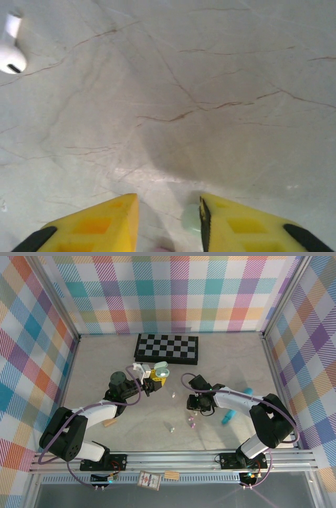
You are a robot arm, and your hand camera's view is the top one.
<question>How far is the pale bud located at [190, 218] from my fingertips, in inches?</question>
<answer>approx. 1.2 in</answer>
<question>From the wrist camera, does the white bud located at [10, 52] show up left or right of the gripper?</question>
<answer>left</answer>
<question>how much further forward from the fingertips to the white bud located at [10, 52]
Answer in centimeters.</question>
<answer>approx. 4.7 cm</answer>
